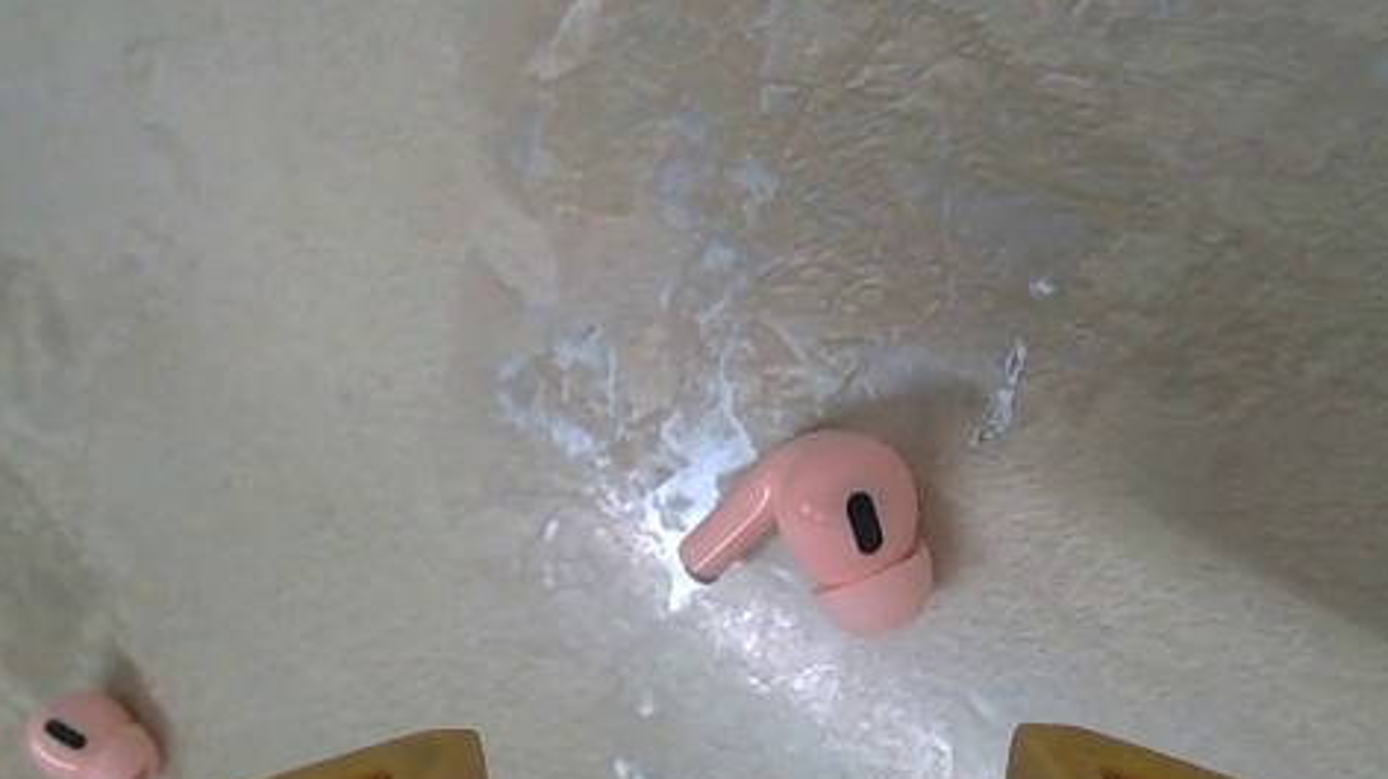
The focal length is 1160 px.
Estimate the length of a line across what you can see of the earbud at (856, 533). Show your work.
Actual size ≈ 2.5 cm
Opposite edges: (730, 491), (931, 558)
Size in the image = √((931 - 730)² + (558 - 491)²) = 212 px
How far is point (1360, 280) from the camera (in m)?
0.105
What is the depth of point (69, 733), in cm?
20.4
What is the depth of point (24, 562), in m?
0.228
